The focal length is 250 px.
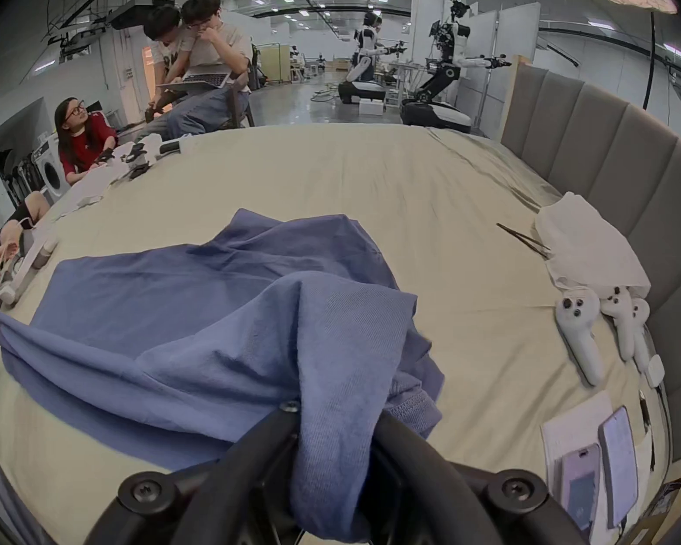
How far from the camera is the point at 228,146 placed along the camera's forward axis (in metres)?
0.630

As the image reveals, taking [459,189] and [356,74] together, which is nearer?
[459,189]

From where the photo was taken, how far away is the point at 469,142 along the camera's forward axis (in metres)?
0.688

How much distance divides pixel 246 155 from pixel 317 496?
67.1 cm

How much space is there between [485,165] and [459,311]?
19.98 inches

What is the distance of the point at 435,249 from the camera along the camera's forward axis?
326 millimetres

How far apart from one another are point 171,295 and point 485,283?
1.326 ft

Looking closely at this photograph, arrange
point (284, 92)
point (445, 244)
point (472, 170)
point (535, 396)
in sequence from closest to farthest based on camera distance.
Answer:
1. point (535, 396)
2. point (445, 244)
3. point (472, 170)
4. point (284, 92)

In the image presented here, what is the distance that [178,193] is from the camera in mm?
445

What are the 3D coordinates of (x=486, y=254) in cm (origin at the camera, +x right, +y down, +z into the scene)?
(21.4, -2.8, 32.3)

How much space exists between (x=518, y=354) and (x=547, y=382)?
2.02 inches

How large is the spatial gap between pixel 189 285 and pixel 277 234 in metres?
0.132

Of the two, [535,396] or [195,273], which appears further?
[195,273]

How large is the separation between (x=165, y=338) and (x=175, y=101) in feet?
5.309

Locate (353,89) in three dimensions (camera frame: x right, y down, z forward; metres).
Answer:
(0.191, -2.689, 2.999)

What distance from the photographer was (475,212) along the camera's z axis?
393 mm

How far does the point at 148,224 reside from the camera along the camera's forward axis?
37.2 centimetres

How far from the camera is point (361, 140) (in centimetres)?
62.6

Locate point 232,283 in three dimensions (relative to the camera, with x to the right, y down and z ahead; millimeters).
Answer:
(-129, 13, 277)

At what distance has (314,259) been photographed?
28.5cm

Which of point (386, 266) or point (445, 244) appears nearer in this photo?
point (386, 266)

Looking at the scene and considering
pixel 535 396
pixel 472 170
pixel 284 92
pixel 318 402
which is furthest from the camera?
pixel 284 92

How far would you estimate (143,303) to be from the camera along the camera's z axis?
0.255 m
